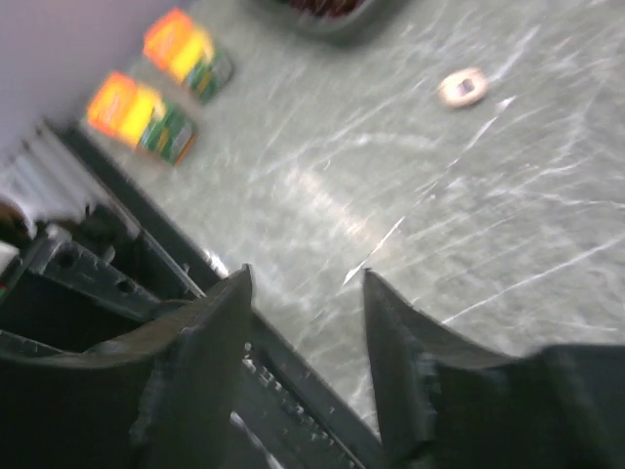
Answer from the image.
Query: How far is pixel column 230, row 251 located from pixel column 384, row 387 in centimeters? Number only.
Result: 43.4
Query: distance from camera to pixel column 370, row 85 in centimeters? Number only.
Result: 54.3
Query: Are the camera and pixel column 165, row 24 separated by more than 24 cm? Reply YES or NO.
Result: YES
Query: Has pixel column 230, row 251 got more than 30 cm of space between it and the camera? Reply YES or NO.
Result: YES
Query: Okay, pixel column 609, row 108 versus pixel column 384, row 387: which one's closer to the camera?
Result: pixel column 384, row 387
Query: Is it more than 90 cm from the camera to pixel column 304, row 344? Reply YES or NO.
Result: NO
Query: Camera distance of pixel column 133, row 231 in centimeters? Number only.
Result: 55.2
